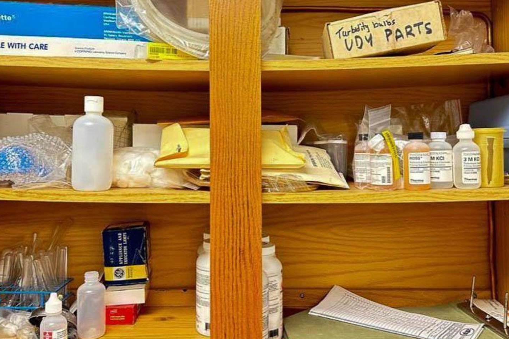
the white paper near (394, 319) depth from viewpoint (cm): 100.9
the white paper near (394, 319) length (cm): 26.9
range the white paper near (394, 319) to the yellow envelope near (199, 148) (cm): 43.8
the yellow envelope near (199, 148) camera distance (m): 0.914
